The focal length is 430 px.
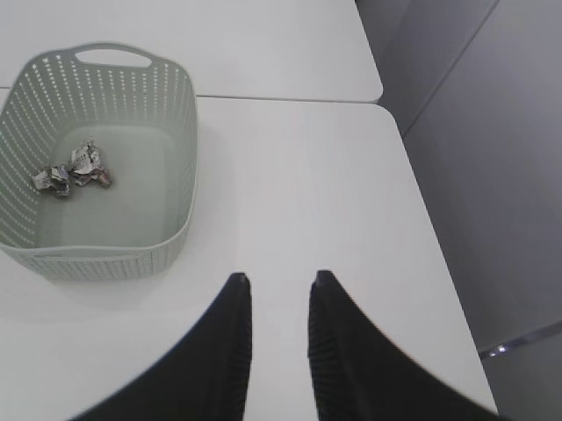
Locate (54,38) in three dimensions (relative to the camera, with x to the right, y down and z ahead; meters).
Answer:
(-0.281, -0.192, 0.533)

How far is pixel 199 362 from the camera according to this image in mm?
75

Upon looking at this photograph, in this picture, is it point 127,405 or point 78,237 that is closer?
point 127,405

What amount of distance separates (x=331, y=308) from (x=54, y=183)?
38.7cm

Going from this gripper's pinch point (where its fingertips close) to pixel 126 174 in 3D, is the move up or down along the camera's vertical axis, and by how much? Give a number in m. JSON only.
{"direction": "up", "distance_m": 0.047}

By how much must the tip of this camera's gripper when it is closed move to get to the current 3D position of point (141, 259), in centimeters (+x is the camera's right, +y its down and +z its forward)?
(-10.7, 2.4, 21.2)

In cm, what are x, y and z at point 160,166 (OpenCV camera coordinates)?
(-13.2, -3.0, 46.5)

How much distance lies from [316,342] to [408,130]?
769mm

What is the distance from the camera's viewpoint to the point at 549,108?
51.9 cm

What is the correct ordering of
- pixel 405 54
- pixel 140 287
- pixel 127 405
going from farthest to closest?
pixel 405 54, pixel 140 287, pixel 127 405

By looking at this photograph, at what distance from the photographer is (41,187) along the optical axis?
40.2 cm

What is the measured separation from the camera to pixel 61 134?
1.473 feet

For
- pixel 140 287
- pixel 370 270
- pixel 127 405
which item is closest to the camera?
pixel 127 405

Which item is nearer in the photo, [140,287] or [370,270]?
[140,287]

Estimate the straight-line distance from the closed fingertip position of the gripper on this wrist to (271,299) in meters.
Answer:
0.30

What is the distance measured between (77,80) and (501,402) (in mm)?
684

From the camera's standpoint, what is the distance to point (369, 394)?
2.57 inches

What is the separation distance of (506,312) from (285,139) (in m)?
0.39

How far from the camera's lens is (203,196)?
457 millimetres

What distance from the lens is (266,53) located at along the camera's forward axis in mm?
599

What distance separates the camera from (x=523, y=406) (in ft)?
1.90

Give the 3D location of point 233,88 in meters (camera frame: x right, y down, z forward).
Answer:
(-0.064, -0.136, 0.552)

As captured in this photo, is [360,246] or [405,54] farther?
[405,54]

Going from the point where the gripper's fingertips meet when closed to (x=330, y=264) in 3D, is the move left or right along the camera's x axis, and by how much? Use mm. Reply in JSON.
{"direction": "right", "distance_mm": 50}

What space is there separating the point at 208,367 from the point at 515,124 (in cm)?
60.1

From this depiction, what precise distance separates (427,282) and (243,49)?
0.38m

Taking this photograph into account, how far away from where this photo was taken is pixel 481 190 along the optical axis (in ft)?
2.09
